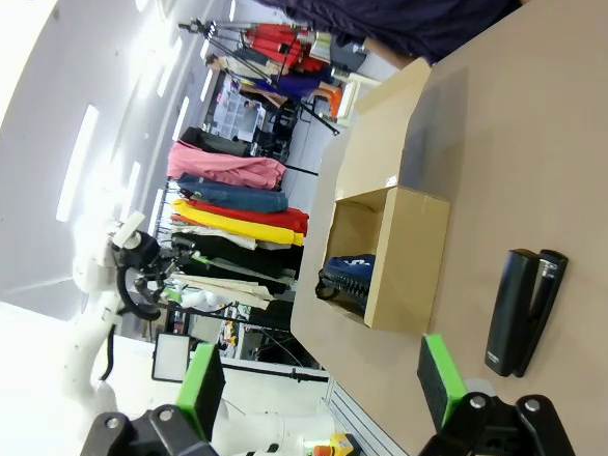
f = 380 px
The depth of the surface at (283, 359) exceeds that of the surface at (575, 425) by 3.26 m.
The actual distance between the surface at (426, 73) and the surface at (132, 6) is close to 3.84 m.
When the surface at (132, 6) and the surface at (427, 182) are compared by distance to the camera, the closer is the surface at (427, 182).
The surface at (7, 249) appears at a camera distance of 2.05 m.
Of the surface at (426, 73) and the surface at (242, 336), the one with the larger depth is the surface at (242, 336).
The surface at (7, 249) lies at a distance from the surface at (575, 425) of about 2.94 m.
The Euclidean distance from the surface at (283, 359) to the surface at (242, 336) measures 0.67 m.
